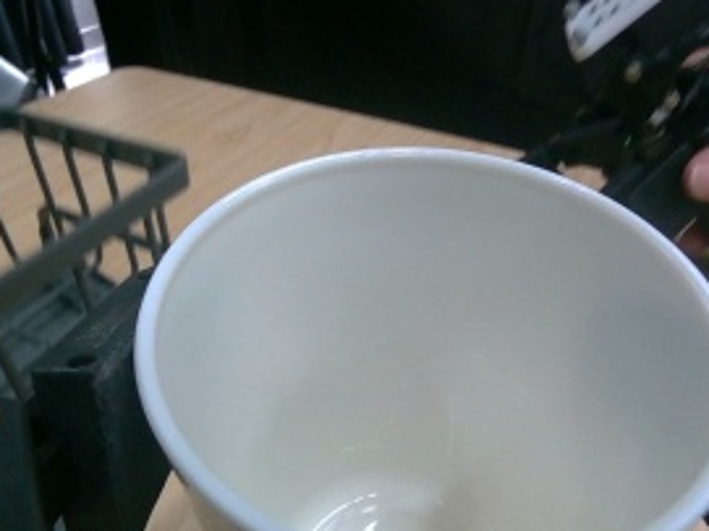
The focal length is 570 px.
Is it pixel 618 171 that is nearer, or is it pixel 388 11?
pixel 618 171

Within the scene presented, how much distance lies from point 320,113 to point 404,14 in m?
0.831

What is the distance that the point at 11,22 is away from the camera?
1.884 m

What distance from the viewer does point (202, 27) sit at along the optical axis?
132.6 cm

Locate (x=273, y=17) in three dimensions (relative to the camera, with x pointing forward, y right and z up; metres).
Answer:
(1.345, -0.190, 0.584)

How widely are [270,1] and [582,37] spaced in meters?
1.246

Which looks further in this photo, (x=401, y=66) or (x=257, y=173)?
(x=401, y=66)

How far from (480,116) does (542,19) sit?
224 mm

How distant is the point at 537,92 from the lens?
44.09 inches

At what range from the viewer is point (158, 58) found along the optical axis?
1325 mm

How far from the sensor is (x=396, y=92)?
4.191 ft

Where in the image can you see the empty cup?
(443,357)

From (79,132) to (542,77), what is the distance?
3.480 ft

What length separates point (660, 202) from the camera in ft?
0.785

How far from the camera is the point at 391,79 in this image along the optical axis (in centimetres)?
127.0

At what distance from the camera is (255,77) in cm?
146.3

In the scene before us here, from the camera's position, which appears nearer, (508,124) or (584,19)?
(584,19)

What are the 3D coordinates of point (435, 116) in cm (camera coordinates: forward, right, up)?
(125.9, 17.9, 32.8)
